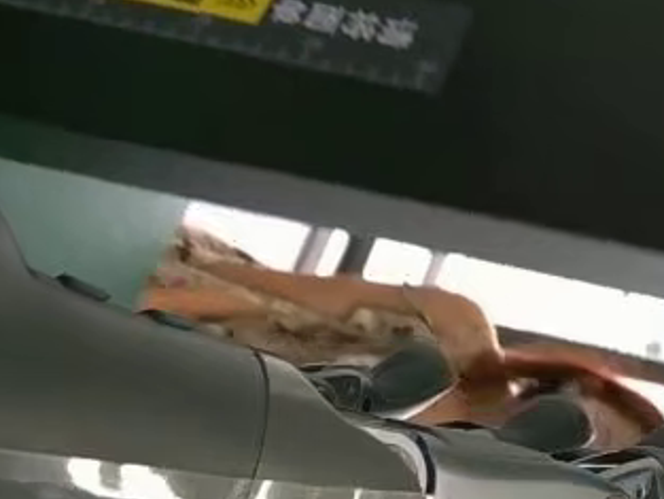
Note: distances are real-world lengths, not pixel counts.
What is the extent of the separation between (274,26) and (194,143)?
0.204ft

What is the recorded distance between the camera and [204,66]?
38.0cm

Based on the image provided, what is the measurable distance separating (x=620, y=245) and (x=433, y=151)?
0.256 ft

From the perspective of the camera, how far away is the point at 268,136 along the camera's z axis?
35.8cm

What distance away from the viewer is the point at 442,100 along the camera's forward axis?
0.352m

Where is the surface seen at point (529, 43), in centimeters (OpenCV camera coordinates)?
(7.9, -8.3, 35.7)

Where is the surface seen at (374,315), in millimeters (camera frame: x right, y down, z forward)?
(58, 81, 1175)

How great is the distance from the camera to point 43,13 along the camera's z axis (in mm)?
409

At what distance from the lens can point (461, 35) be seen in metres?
0.366

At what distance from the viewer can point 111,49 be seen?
0.393 metres

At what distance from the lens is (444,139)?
34.3 centimetres

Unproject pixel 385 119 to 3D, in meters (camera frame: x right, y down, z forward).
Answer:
(0.021, -0.050, 0.352)

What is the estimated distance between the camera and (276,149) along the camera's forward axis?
0.354 metres

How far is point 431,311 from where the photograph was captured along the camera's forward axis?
1170mm
